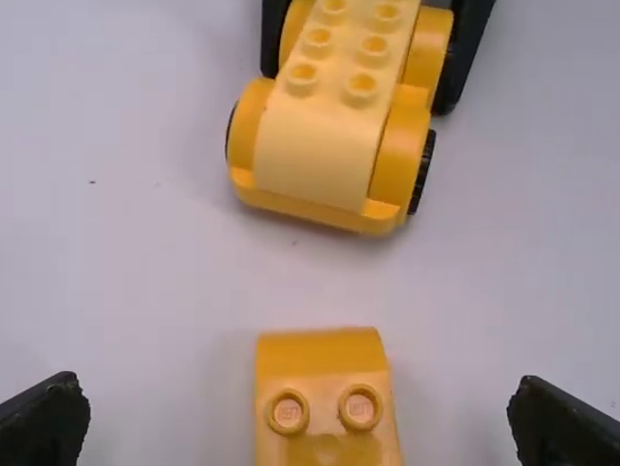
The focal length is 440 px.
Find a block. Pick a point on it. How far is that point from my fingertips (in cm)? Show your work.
Where the fingertips would meet: at (296, 399), depth ≈ 9.5 cm
Block: at (324, 451), depth ≈ 9.4 cm
Forward = object depth - fingertip depth = 9.4 - 9.5 = -0.1 cm
Right of the fingertips ≈ 0.6 cm
Down from the fingertips ≈ 1.1 cm
Straight-line distance = √(forward² + right² + down²) = √((-0.1)² + 0.6² + 1.1²) = 1.3 cm
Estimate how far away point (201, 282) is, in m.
0.136
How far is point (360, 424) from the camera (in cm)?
9.4
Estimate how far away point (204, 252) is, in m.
0.141
